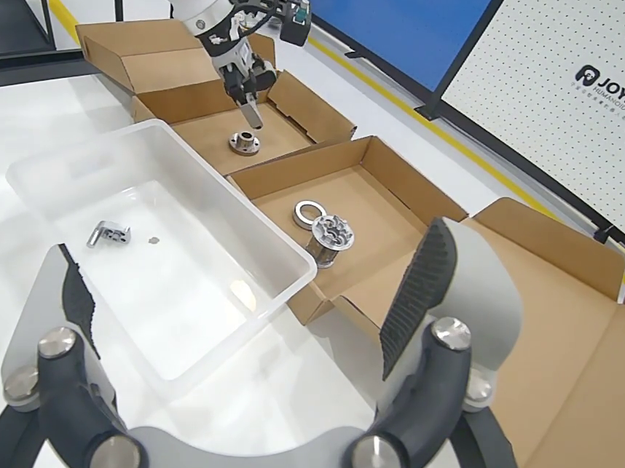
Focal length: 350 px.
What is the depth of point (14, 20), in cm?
177.0
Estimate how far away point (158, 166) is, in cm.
51.2
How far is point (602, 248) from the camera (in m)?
0.421
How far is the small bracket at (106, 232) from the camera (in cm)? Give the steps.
True size ≈ 4.5 cm
Opposite edges: (91, 234), (130, 230)
Size in pixels = √((130 − 91)² + (234 − 230)²) = 39 px
Depth = focal length × true size / size in pixels = 350 × 4.5 / 39 = 40.4 cm
